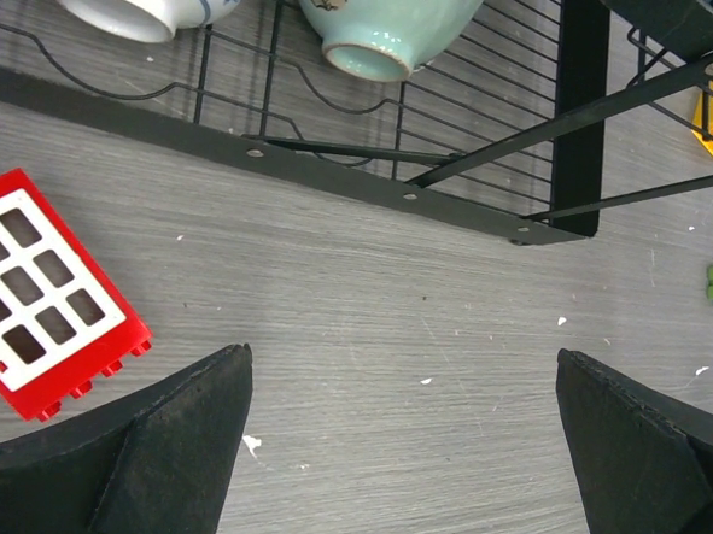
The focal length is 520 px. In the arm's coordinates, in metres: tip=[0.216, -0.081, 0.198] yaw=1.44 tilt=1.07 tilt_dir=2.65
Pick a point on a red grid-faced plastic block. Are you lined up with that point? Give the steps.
Red grid-faced plastic block: at (4, 280)
Where the gripper would land if it went straight down: (232, 346)
Error right in the picture ≈ -0.108 m
Error up in the picture ≈ 0.030 m
Picture right, in the arm's axes = (cos(yaw), sin(yaw)) = (cos(1.44), sin(1.44)) = (0.130, 0.991)
Picture up, in the arm's axes = (-sin(yaw), cos(yaw)) = (-0.991, 0.130)
Move = error right * picture right + error up * picture up = -0.108 * (0.130, 0.991) + 0.030 * (-0.991, 0.130) = (-0.044, -0.103) m
New position = tip + move = (0.216, -0.081) + (-0.044, -0.103) = (0.172, -0.184) m
Distance to move = sqrt((-0.044)^2 + (-0.103)^2) = 0.112 m
Lined up (within 0.02 m)? 0.112 >= 0.02, so no
